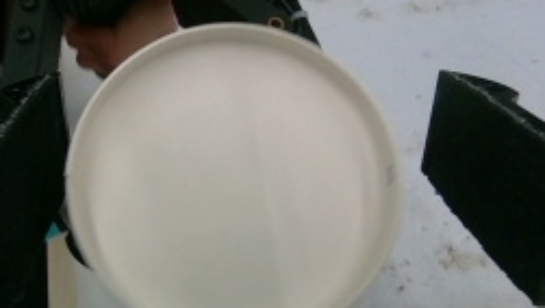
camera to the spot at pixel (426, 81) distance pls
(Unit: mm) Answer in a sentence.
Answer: Measured from the camera, the spot at pixel (426, 81) is 321 millimetres away.
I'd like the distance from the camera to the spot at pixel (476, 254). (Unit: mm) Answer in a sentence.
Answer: In this image, the depth of the spot at pixel (476, 254) is roughly 233 millimetres.
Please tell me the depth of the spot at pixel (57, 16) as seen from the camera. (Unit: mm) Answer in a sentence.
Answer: The spot at pixel (57, 16) is at a depth of 136 millimetres.
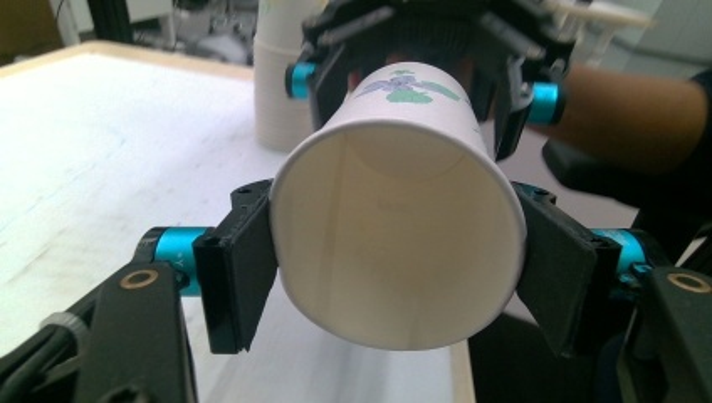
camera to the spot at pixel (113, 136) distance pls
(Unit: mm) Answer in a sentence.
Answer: Measured from the camera, the spot at pixel (113, 136) is 352 millimetres away.
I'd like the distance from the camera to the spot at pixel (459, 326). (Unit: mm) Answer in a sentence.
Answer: In this image, the depth of the spot at pixel (459, 326) is roughly 95 millimetres.
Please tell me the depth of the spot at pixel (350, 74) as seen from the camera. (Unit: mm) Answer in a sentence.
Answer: The spot at pixel (350, 74) is at a depth of 174 millimetres.
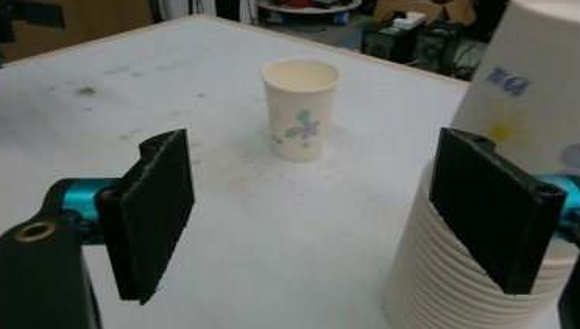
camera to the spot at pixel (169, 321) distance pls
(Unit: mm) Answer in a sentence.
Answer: Measured from the camera, the spot at pixel (169, 321) is 204 millimetres away.
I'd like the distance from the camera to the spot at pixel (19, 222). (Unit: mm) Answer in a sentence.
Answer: In this image, the depth of the spot at pixel (19, 222) is roughly 265 millimetres.
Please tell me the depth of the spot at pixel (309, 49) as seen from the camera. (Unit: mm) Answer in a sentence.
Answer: The spot at pixel (309, 49) is at a depth of 584 millimetres.
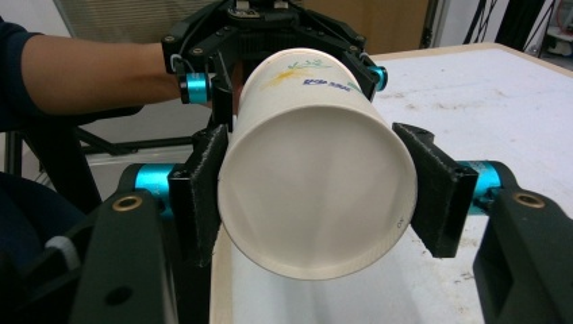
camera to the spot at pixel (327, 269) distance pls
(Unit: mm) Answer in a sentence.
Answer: Measured from the camera, the spot at pixel (327, 269) is 87 millimetres away.
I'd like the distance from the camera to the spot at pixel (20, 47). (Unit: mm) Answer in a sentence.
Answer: In this image, the depth of the spot at pixel (20, 47) is roughly 307 millimetres.
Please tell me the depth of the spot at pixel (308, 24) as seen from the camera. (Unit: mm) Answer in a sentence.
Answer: The spot at pixel (308, 24) is at a depth of 206 millimetres.
